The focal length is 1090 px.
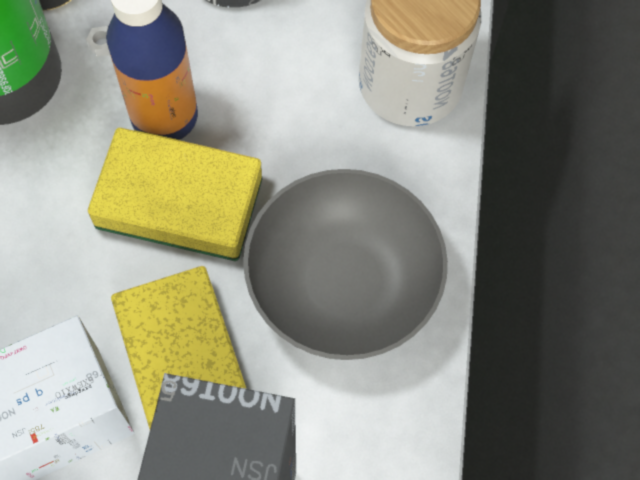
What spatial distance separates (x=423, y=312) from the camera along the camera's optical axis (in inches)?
28.21

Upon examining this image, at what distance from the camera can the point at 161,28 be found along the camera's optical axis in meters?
0.679

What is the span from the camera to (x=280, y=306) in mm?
731

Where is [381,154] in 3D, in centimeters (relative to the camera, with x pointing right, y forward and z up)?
(4.5, 79.0, 6.2)

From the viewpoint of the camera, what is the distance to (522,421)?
91.2 cm

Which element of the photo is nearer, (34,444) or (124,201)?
(34,444)

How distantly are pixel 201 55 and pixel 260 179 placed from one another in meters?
0.118

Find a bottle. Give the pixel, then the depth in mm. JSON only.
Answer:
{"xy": [152, 67], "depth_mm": 693}

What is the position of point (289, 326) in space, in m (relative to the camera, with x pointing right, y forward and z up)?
(-0.020, 0.722, -0.057)

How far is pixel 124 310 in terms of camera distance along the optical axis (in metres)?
0.716

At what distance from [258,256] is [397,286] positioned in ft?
0.322

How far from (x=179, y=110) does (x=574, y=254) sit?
0.979 feet

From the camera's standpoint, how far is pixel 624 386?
1.983 feet

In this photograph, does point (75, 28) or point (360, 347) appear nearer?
point (360, 347)

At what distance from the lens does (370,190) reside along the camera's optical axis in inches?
29.54

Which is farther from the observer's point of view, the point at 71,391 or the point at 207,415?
the point at 71,391

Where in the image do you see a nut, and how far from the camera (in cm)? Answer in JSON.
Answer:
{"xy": [96, 36], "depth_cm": 81.8}

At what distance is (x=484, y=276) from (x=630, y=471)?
0.705 meters

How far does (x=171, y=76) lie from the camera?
71.3cm
